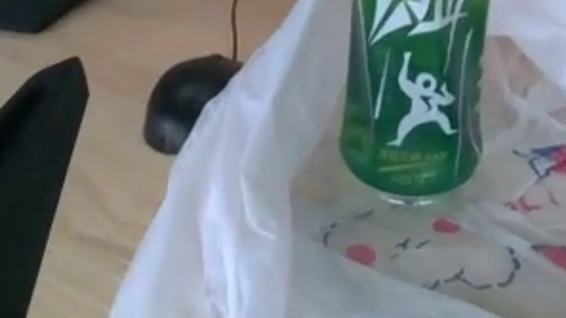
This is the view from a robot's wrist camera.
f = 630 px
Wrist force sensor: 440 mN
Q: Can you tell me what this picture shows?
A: A bottle with a green label stands on a white plastic bag with red and blue printing, next to a black computer mouse on a light wood-look surface.
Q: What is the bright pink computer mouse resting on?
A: The mouse is black; it's on a wooden-looking surface.
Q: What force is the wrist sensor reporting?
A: The wrist sensor reports 440 mN.
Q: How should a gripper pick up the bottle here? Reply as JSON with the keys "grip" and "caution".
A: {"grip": "Close gently around the sides of the bottle and lift straight up.", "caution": "Avoid squeezing hard or catching the thin plastic around it."}
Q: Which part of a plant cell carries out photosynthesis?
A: The chloroplast.
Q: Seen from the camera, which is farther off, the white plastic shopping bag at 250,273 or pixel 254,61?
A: Pixel 254,61
